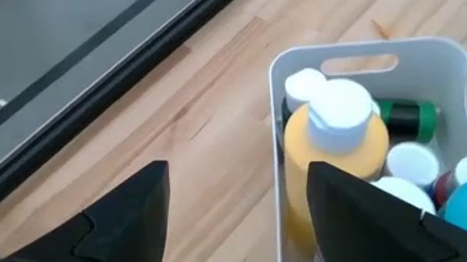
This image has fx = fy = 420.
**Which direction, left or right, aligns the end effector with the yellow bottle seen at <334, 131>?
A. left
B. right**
B

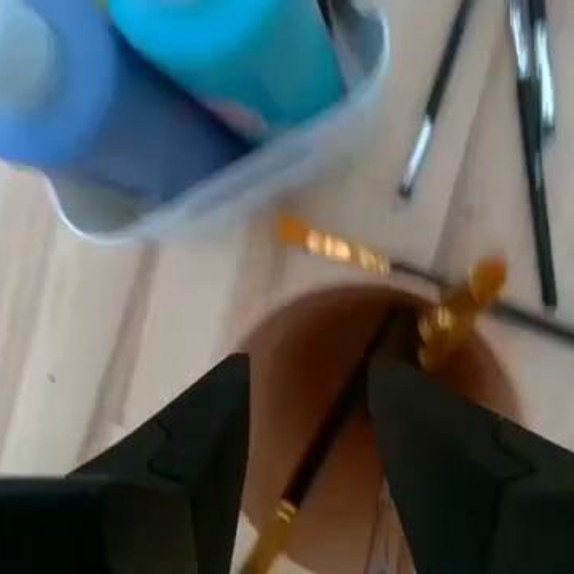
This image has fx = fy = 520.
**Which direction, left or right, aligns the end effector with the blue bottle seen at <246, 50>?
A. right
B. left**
B

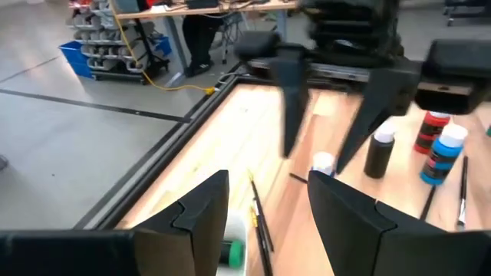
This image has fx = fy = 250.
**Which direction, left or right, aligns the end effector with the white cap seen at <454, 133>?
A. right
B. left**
A

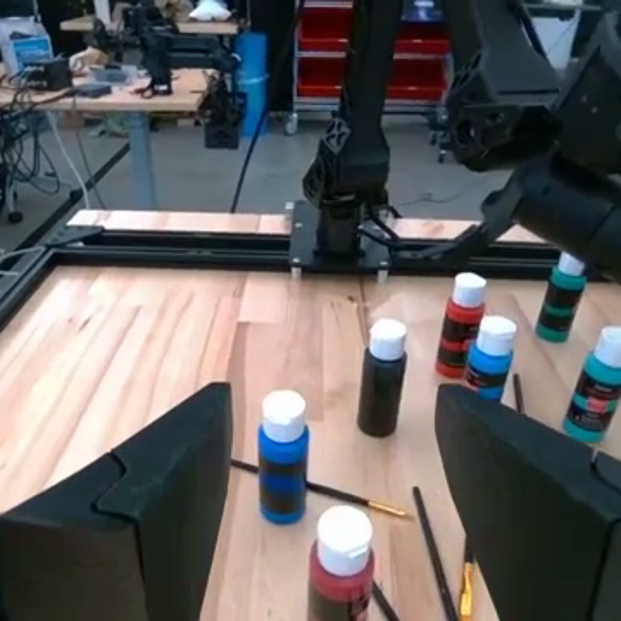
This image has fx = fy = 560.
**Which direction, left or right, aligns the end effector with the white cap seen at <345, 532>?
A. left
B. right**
B

